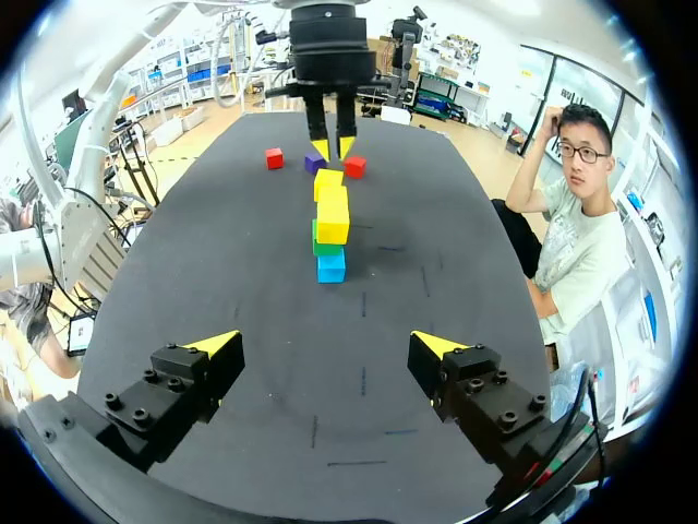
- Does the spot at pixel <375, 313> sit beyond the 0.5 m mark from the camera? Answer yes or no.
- No.
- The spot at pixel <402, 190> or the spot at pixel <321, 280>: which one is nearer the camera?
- The spot at pixel <321, 280>.
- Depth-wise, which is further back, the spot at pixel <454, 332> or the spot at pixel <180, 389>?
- The spot at pixel <454, 332>.
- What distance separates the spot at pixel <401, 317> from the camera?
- Approximately 0.252 m.
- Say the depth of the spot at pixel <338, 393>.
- Approximately 0.198 m.
